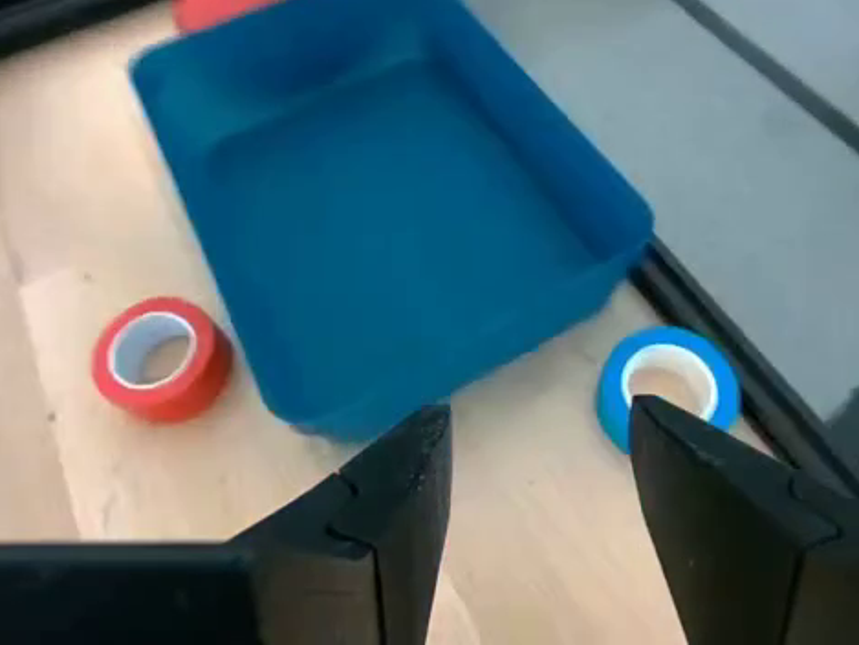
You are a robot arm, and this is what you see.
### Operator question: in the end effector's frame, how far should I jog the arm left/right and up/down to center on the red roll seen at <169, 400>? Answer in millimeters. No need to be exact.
left 160, then down 80

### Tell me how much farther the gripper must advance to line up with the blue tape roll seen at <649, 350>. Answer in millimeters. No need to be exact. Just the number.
163

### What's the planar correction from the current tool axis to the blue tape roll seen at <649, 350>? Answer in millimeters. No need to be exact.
right 69, then down 59

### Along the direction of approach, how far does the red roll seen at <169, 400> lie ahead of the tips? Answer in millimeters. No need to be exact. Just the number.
154

